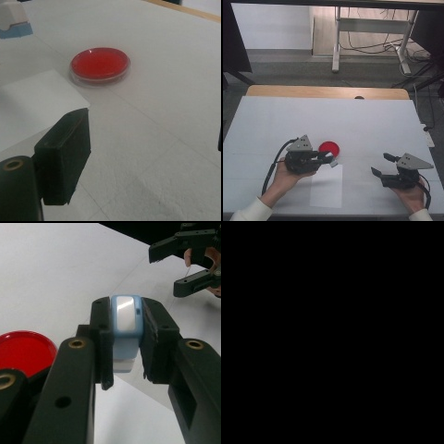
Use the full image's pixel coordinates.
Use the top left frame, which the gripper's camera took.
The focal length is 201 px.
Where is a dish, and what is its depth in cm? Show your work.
Location: (100, 62)
Endpoints: (70, 65), (129, 65)
Apparent size = 129 - 70 = 59 px
Actual size: about 7.6 cm
Distance = focal length * actual size / apparent size = 201 * 7.6 / 59 = 25.9 cm
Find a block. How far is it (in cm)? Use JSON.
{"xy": [11, 20], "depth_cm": 14.4}
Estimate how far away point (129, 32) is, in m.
0.369
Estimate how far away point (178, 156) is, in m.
0.174
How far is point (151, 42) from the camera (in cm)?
34.1
